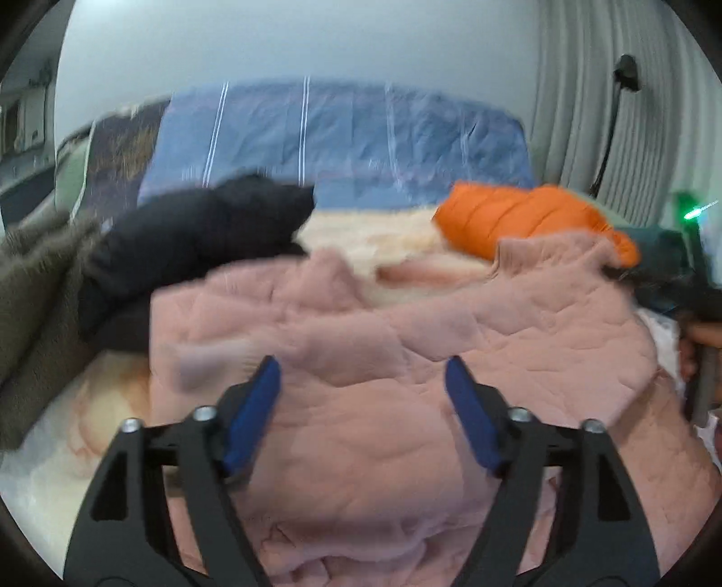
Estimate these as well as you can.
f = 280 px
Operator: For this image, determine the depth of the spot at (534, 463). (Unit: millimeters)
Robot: 50 mm or so.
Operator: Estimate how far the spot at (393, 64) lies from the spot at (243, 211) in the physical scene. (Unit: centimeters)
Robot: About 111.6 cm apart.
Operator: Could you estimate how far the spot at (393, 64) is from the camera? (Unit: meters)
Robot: I'd estimate 0.871 m.
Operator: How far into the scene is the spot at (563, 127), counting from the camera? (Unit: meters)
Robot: Roughly 0.980 m.
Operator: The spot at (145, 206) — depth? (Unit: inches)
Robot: It's 7.4 in away.
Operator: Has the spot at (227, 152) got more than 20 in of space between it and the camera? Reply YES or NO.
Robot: YES.
